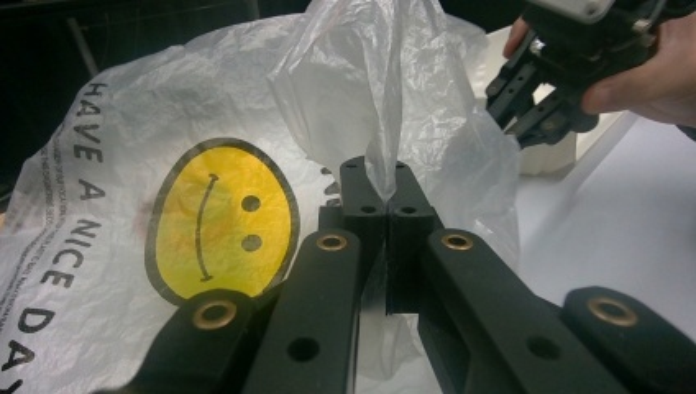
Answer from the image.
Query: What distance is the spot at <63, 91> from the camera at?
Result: It's roughly 147.4 centimetres from the lens.
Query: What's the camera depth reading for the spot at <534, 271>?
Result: Its depth is about 28.9 centimetres.
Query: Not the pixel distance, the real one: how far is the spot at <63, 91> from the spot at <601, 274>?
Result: I'd say 189.9 centimetres.
